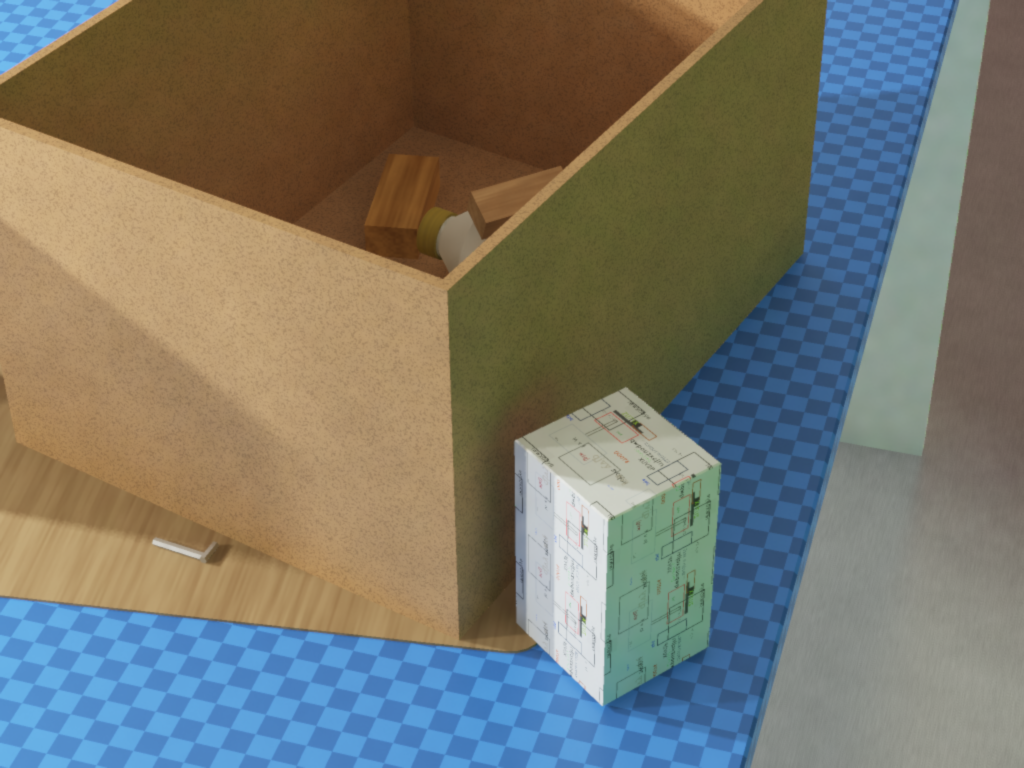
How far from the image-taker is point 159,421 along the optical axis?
1109mm

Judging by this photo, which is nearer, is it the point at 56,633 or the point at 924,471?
the point at 56,633

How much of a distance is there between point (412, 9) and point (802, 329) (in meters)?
0.34

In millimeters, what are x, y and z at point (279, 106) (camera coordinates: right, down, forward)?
(-144, -172, 1302)

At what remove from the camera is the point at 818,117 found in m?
1.47

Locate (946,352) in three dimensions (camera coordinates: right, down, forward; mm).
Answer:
(502, -36, 2433)

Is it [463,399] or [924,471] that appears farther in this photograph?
[924,471]

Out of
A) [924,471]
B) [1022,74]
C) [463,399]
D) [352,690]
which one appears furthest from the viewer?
[1022,74]

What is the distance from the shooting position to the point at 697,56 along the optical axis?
109.3 cm

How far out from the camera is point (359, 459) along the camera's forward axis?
1.03 metres

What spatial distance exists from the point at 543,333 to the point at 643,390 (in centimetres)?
15.4

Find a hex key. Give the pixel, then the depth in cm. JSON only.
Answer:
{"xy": [187, 550], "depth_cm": 112.0}

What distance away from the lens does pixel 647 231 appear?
110.7cm

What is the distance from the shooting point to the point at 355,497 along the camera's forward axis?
1053mm

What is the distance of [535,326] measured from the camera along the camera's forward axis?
1.03 meters

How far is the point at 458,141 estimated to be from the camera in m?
1.44

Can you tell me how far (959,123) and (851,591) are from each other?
479 millimetres

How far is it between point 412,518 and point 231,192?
334 millimetres
